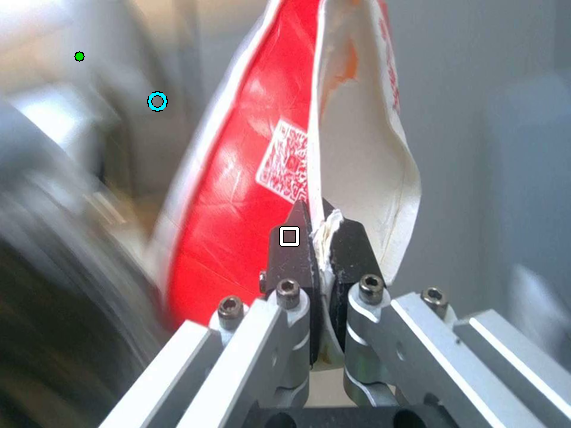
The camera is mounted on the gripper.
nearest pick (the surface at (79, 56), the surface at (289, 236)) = surface at (289, 236)
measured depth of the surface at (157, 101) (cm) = 85.0
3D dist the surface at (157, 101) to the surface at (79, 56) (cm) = 20.2
